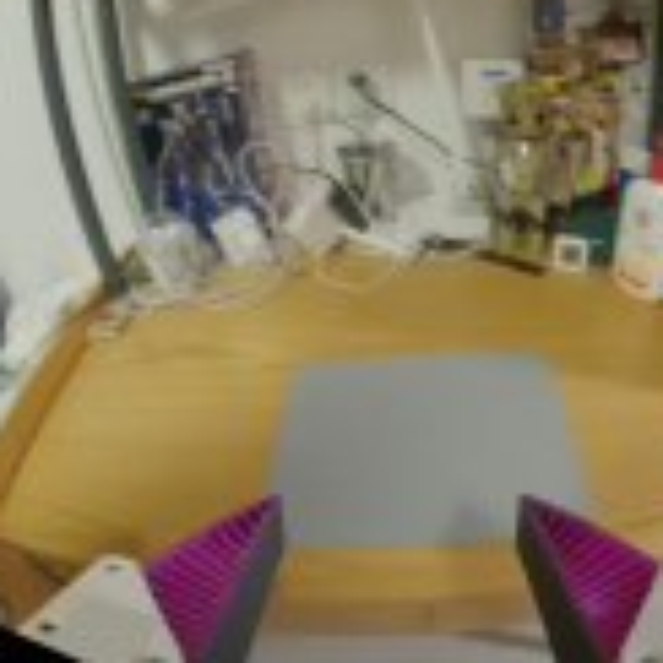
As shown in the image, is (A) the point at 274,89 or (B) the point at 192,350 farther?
(A) the point at 274,89

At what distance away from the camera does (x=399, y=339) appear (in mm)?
496

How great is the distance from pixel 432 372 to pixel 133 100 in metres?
0.699

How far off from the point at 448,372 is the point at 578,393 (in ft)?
0.419

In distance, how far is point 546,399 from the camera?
397 millimetres

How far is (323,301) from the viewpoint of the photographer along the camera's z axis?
1.907ft

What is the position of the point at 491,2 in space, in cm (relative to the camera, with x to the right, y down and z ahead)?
(23.3, -51.5, 57.9)

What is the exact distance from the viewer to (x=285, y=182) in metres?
0.791

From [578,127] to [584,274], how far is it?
239mm

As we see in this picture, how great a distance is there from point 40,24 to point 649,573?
2.498ft

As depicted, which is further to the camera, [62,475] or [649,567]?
[62,475]

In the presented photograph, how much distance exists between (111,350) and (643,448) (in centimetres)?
61.8

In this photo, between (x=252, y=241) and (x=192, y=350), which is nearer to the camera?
(x=192, y=350)

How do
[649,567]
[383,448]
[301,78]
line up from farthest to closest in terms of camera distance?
[301,78], [383,448], [649,567]

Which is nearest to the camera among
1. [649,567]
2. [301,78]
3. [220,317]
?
[649,567]

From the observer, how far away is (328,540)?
13.12 inches

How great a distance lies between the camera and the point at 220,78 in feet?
2.279

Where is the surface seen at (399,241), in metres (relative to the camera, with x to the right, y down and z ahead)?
(0.094, -0.126, 0.656)

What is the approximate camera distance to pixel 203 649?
77 mm

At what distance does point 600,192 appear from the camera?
0.602m

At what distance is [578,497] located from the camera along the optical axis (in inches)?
12.33

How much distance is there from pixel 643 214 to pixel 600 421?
0.804 ft

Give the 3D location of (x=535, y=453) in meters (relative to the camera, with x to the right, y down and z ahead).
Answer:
(0.164, 0.102, 0.355)
